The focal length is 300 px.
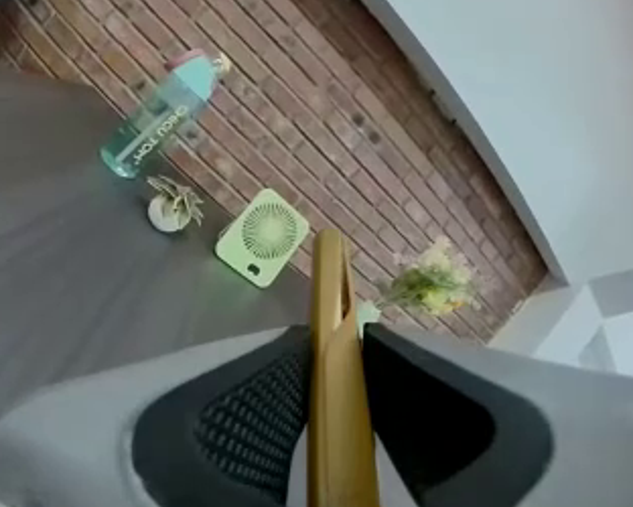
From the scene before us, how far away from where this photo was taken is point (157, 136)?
1.513 ft

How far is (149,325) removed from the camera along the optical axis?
31.5 cm

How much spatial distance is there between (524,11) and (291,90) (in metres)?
0.791

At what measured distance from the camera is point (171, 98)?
1.425 feet

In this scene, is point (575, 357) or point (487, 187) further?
point (575, 357)

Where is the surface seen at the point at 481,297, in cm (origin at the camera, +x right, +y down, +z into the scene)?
(66.9, 20.3, 117.8)

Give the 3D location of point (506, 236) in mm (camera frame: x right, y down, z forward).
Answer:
(747, -40, 1088)

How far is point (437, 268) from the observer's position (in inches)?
22.40

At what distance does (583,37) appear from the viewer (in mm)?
697

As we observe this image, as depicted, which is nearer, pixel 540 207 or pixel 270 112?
pixel 270 112

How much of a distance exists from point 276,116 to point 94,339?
672 millimetres

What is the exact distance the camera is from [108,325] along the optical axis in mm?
268

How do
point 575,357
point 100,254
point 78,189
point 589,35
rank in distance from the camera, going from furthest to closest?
point 575,357, point 589,35, point 78,189, point 100,254

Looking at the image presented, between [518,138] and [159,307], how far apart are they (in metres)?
1.008

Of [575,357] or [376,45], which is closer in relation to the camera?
[376,45]

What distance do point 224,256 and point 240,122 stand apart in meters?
0.375

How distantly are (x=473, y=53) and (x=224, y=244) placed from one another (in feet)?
2.641

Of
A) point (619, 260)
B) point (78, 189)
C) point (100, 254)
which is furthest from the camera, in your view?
point (619, 260)

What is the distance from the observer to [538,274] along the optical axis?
1227 mm

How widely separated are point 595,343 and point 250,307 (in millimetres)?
2104

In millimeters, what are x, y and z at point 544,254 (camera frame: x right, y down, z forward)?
(932, 47, 1085)

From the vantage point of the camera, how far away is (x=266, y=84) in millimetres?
707

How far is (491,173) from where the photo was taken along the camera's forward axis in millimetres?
961
